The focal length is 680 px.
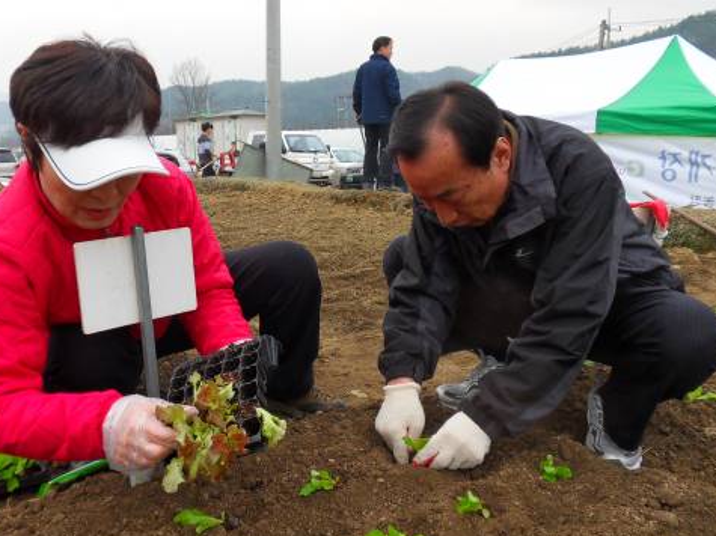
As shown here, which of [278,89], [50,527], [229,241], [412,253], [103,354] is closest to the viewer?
[50,527]

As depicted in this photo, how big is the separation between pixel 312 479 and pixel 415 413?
391mm

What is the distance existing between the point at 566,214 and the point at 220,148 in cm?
3509

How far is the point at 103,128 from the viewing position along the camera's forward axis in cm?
147

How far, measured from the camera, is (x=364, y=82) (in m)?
8.62

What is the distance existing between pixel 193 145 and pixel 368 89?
31209mm

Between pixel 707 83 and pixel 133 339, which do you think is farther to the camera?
pixel 707 83

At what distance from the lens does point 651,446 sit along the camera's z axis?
234cm

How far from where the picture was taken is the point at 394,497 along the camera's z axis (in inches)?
69.5

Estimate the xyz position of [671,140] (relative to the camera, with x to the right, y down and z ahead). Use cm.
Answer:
(422, -172, 941)

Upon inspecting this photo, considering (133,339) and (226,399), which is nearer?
(226,399)

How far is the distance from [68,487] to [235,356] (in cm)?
65

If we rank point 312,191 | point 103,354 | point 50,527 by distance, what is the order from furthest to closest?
point 312,191
point 103,354
point 50,527

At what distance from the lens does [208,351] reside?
6.78 feet

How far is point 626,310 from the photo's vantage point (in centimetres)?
213

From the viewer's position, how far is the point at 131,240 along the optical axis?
5.49 feet

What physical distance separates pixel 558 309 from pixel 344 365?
4.82 feet

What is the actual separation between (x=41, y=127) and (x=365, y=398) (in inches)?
68.7

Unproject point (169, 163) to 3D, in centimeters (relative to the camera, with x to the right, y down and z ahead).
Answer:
(-59, -33, 210)

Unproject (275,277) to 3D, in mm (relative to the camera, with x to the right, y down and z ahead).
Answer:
(-284, 33, 2327)

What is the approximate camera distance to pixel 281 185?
9.64m

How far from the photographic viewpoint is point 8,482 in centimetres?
199

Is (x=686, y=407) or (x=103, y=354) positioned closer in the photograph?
(x=103, y=354)
